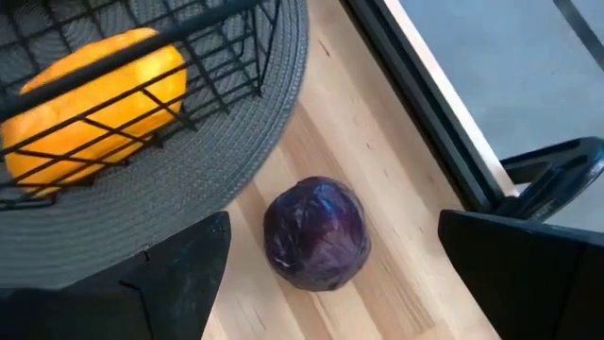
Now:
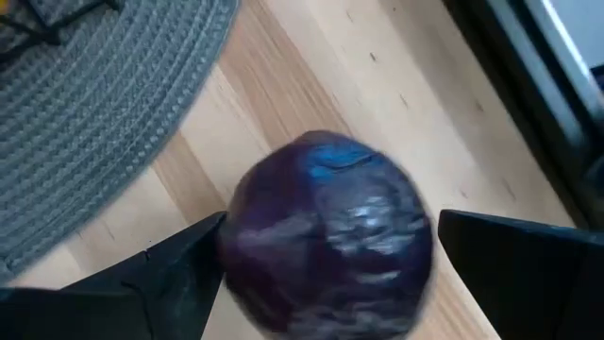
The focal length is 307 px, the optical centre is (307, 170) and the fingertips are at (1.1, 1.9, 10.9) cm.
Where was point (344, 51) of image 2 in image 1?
[351, 141]
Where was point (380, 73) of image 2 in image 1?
[372, 155]
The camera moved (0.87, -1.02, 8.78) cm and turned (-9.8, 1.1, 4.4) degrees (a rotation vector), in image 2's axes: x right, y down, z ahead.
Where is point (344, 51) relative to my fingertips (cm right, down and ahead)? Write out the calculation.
Same point in image 1: (351, 141)
Lens distortion: small
With the camera's turn undone = (351, 141) rotated by (9.8, -1.1, -4.4) degrees = (342, 84)
Disparity in y = 84 − 51 = 33 px
Pixels from centre = 84 − 170 = -86 px
Depth = (focal length × move down − pixels from centre × move ahead) ÷ disparity = (307 × (-1.02) − (-86) × 8.78) ÷ 33 = (-313.14 − (-755.08)) ÷ 33 = 441.94 ÷ 33 = 13.4 cm
Right of the camera = (x − centre x) × depth ÷ focal length = (344 − 307) × 13.4 ÷ 307 = 1.6 cm
Down from the camera = (y − centre y) × depth ÷ focal length = (51 − 170) × 13.4 ÷ 307 = -5.2 cm
From the fingertips = (right, down, depth) − fingertips = (1.6, -5.2, 13.4) − (1.1, 1.9, 10.9) = (0.5, -7.1, 2.5) cm
Would closing now pinch that exact spot? no
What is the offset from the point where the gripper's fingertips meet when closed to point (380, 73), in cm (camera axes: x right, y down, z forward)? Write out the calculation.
Same point in image 1: (372, 155)
Lens distortion: small
With the camera's turn undone = (372, 155) rotated by (9.8, -1.1, -4.4) degrees = (364, 97)
Disparity in y = 97 − 73 = 24 px
Pixels from centre = 97 − 170 = -73 px
Depth = (focal length × move down − pixels from centre × move ahead) ÷ disparity = (307 × (-1.02) − (-73) × 8.78) ÷ 24 = (-313.14 − (-640.94)) ÷ 24 = 327.8 ÷ 24 = 13.7 cm
Right of the camera = (x − centre x) × depth ÷ focal length = (380 − 307) × 13.7 ÷ 307 = 3.3 cm
Down from the camera = (y − centre y) × depth ÷ focal length = (73 − 170) × 13.7 ÷ 307 = -4.3 cm
From the fingertips = (right, down, depth) − fingertips = (3.3, -4.3, 13.7) − (1.1, 1.9, 10.9) = (2.2, -6.2, 2.8) cm
Would closing now pinch that exact spot? no
